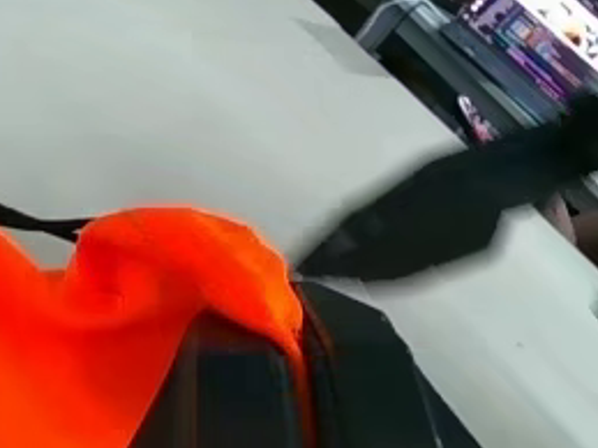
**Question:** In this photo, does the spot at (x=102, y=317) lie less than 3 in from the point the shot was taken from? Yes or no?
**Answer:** No

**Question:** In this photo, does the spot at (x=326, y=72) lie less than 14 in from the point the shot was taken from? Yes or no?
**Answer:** No

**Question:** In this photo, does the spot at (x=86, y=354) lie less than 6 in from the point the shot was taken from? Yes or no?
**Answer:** Yes

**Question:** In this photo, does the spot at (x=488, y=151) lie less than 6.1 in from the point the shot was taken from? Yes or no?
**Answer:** No

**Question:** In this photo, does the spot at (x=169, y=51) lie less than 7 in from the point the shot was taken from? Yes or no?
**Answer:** No

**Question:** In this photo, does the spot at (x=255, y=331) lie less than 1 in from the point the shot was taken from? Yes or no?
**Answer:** No

